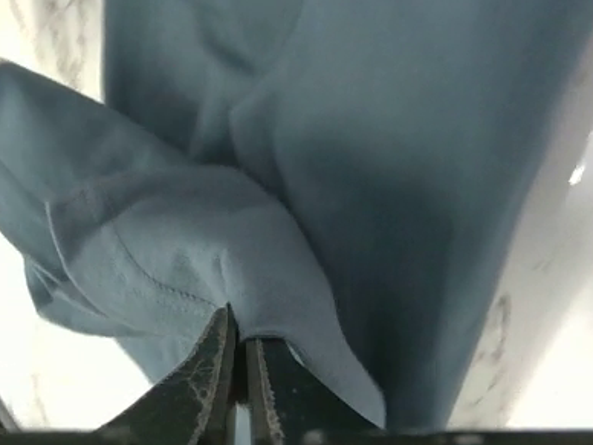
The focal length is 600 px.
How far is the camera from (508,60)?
0.488ft

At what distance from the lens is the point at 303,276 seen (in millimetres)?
158

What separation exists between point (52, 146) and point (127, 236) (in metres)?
0.062

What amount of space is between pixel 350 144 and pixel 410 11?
1.63 inches

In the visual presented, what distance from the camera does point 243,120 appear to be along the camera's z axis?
216 millimetres

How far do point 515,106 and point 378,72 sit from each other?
4.1cm

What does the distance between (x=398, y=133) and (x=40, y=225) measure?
138 mm

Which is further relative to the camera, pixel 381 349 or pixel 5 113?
pixel 5 113

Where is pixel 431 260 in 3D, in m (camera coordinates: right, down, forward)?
(0.038, 0.011, 0.174)

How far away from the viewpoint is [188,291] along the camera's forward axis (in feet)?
0.569

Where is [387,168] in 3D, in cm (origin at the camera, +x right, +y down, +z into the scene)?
(2.6, -1.6, 17.8)

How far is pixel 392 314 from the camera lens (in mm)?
186

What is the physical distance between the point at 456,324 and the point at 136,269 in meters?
0.097

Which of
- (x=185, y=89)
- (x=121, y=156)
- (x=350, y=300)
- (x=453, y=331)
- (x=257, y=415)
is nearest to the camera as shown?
(x=257, y=415)

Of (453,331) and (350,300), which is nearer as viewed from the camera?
(453,331)

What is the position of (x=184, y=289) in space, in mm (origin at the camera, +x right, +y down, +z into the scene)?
(-33, 20, 174)

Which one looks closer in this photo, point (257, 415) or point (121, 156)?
point (257, 415)

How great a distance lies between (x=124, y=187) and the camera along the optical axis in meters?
0.197

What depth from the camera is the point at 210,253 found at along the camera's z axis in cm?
16.2

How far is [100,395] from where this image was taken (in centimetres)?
41.6

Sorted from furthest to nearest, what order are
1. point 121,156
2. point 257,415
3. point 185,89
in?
1. point 185,89
2. point 121,156
3. point 257,415

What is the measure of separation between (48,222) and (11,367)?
43.5cm

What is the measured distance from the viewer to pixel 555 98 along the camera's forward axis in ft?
0.475
